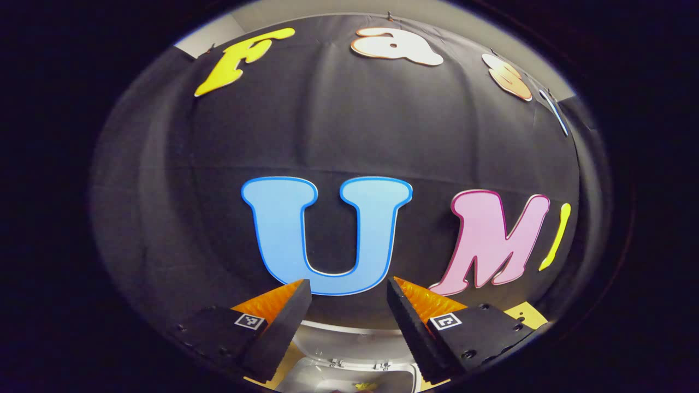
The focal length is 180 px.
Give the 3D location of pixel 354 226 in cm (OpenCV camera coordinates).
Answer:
(1.0, 5.4, 33.3)

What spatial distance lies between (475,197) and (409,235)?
0.563 feet

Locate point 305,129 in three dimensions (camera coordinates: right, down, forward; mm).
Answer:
(-90, -170, 322)

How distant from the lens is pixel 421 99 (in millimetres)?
294

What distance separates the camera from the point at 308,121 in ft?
1.05

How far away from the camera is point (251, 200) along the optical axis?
33.9 cm

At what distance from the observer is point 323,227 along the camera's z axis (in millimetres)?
339

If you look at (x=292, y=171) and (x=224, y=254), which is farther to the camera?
(x=224, y=254)

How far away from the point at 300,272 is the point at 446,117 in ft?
1.65

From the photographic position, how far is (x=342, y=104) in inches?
12.30

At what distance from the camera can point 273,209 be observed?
338 millimetres

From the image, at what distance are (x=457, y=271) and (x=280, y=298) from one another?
403 mm

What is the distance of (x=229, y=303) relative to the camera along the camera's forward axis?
403 millimetres

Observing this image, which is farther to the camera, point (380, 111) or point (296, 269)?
point (296, 269)

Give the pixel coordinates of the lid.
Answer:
(349,343)

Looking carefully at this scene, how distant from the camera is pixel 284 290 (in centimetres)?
11.1

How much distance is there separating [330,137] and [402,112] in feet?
0.52
